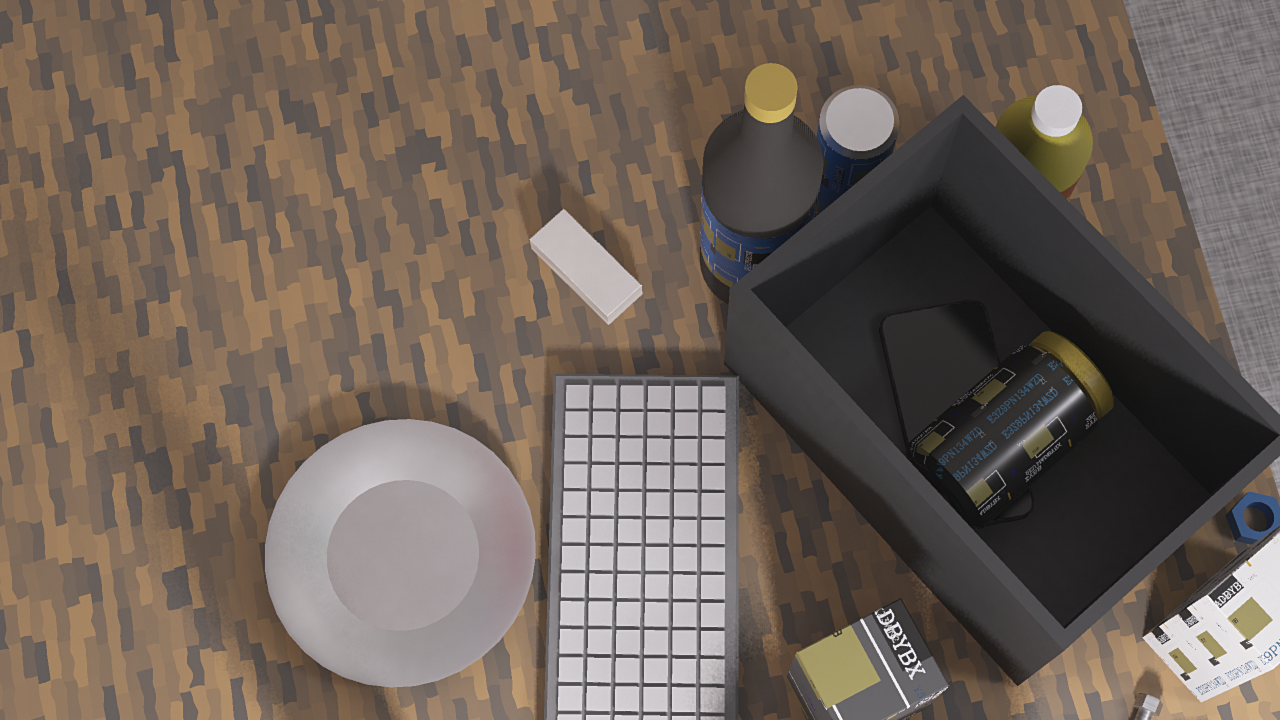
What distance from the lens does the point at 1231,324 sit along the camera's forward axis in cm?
210.4

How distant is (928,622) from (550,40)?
510mm

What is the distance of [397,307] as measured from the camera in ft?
4.678

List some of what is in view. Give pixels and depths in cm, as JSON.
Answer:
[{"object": "bottle", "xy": [756, 180], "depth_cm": 121.7}, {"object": "jar", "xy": [1011, 427], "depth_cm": 130.3}]

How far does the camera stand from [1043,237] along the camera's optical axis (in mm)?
1307

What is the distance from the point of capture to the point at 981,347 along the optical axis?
4.586 ft

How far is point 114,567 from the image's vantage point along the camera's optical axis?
4.515ft

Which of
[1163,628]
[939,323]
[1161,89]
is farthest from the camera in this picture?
[1161,89]

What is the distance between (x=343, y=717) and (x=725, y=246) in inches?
16.10

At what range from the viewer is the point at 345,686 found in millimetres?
1350

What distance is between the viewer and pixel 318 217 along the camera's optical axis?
4.746 feet

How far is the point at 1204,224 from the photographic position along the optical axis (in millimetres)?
2136

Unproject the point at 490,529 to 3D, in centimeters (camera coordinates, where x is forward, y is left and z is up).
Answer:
(137.0, 10.3, -11.7)

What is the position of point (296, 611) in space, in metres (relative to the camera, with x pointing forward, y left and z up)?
(1.350, 0.233, -0.171)

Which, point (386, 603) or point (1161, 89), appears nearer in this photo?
point (386, 603)

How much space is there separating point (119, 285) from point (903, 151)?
0.574 meters

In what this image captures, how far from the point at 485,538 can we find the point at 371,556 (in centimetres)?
8.0
